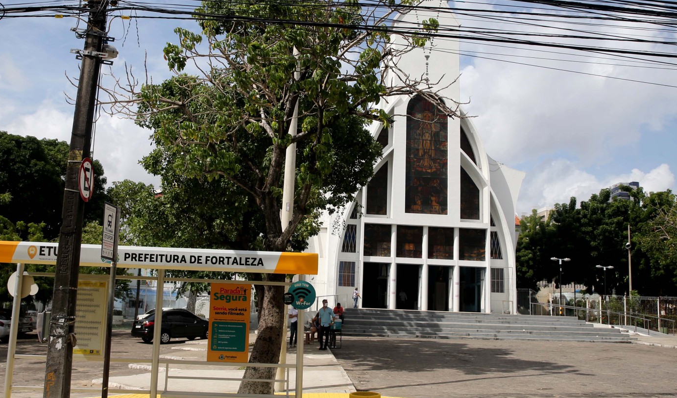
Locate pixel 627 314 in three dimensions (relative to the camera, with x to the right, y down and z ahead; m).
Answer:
(16.72, 6.72, 35.95)

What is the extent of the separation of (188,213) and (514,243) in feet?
94.3

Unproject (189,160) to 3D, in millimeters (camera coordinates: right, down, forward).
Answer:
(-2616, -685, 10536)

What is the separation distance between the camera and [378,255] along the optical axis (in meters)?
40.3

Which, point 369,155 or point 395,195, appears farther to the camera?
point 395,195

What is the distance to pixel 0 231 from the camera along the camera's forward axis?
24003 mm

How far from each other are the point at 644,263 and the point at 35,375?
44.7 meters

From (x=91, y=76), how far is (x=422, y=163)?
1378 inches

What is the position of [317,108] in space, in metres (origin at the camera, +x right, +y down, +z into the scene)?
(-0.35, -1.52, 10.17)

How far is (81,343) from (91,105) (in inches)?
137

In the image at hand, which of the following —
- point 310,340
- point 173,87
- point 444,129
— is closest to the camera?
point 173,87

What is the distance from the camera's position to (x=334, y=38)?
990 centimetres

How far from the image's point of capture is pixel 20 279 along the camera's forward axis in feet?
27.7

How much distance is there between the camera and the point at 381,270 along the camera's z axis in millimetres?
41428

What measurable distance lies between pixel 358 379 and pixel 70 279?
9505mm

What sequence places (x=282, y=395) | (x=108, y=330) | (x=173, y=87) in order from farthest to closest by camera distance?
(x=173, y=87) > (x=282, y=395) > (x=108, y=330)

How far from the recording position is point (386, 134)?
4187 cm

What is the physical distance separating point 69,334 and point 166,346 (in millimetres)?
16398

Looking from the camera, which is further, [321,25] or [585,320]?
[585,320]

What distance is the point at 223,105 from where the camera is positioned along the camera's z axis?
10.5 metres

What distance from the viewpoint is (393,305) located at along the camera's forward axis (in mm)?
39293

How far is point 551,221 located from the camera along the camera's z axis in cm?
5160

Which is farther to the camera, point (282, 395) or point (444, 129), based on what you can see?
point (444, 129)
